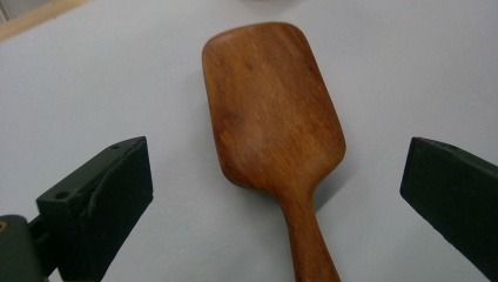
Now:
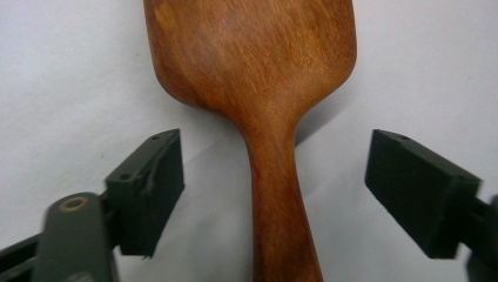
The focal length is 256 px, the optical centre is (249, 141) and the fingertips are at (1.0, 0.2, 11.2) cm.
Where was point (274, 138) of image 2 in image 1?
[298, 202]
